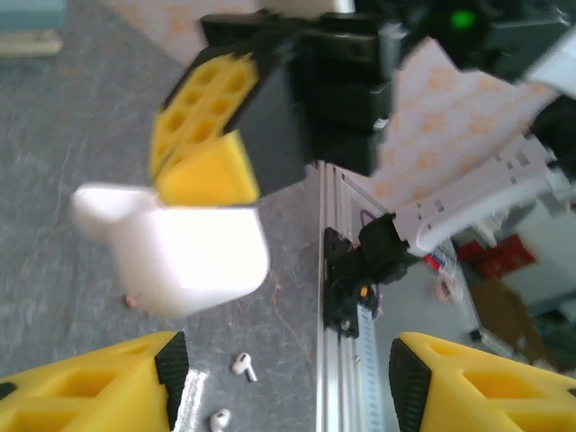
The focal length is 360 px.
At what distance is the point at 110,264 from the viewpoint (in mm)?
348

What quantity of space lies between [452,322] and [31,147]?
0.86 m

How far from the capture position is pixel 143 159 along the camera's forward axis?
447mm

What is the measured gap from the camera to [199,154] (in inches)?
5.21

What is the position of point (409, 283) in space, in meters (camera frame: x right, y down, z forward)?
(0.276, 0.145, 0.776)

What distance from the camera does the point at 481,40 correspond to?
198mm

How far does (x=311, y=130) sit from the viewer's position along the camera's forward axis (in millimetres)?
172

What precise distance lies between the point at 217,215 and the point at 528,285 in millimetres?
4258

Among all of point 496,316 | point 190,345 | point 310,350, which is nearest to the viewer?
point 190,345

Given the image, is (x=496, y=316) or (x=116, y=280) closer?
(x=116, y=280)

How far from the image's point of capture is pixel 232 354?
1.276 ft

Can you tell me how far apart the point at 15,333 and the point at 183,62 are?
0.57 m

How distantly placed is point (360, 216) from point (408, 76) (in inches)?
11.72

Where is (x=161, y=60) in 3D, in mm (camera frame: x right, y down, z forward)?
(-203, -260, 585)

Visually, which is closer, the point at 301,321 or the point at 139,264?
the point at 139,264

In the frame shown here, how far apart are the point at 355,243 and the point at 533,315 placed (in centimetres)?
341.9

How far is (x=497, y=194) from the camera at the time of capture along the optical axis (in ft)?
1.39

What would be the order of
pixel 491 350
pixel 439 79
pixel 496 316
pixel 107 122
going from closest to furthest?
pixel 107 122
pixel 439 79
pixel 491 350
pixel 496 316

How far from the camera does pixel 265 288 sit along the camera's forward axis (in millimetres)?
475

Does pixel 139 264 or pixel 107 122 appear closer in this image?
pixel 139 264

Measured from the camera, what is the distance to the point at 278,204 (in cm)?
59.7

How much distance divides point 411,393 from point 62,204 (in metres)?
0.37

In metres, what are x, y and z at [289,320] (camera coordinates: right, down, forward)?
(0.008, 0.139, 0.474)
